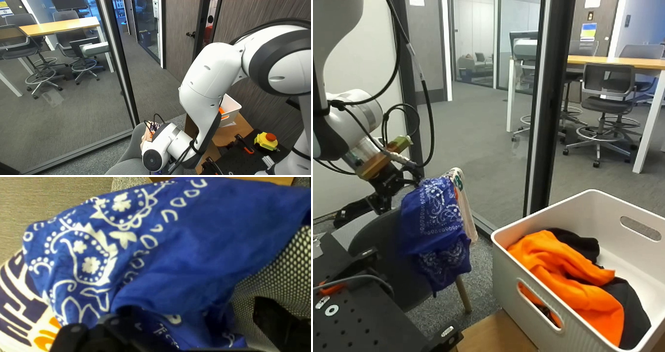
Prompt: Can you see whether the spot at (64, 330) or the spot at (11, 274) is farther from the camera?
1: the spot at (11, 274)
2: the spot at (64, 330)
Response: 1

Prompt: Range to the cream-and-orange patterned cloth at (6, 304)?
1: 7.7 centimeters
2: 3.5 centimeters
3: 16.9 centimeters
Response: 3

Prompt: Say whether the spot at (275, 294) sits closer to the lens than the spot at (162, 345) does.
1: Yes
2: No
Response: 2

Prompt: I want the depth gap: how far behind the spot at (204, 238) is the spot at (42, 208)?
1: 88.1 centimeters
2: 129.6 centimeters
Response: 2

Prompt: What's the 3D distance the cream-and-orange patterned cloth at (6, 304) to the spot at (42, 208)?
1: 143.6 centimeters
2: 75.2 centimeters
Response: 1

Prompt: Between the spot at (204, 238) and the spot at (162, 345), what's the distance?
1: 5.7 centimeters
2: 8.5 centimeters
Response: 1

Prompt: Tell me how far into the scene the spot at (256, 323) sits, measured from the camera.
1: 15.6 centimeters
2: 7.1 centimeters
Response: 1

